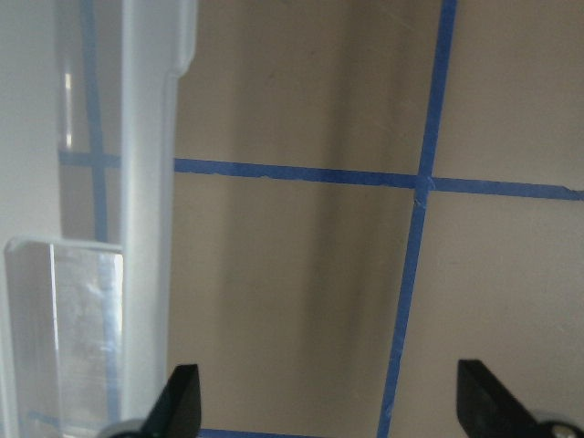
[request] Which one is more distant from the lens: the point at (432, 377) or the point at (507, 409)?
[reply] the point at (432, 377)
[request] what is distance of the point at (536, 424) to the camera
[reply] ~10.8 centimeters
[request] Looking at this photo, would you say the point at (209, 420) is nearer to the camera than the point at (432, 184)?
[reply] no
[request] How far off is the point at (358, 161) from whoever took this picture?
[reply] ~29.9 centimeters
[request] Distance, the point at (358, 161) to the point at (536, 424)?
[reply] ~21.4 centimeters
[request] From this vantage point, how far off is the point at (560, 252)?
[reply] ~31.5 centimeters
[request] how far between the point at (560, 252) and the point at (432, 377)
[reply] ~13.8 centimeters
